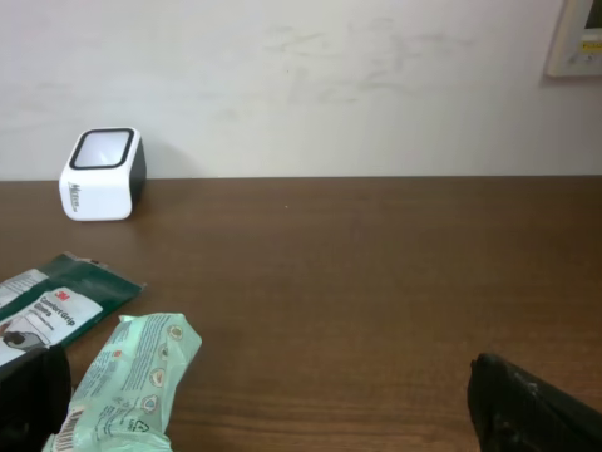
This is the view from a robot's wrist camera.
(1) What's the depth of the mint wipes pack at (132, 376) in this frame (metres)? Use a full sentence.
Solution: From where the picture was taken, the mint wipes pack at (132, 376) is about 0.25m away.
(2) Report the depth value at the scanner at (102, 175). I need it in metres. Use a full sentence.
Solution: In camera coordinates, the scanner at (102, 175) has a depth of 0.48m.
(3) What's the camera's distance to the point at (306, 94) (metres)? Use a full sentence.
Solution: The point at (306, 94) lies at roughly 0.57m from the camera.
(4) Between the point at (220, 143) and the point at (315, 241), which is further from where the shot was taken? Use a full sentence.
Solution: Of the point at (315, 241) and the point at (220, 143), the one farther from the camera is the point at (220, 143).
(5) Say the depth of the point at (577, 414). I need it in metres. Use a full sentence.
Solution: From the lens, the point at (577, 414) is about 0.07m away.
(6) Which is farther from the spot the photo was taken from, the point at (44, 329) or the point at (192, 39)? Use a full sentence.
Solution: Between the point at (44, 329) and the point at (192, 39), the more distant from the lens is the point at (192, 39).
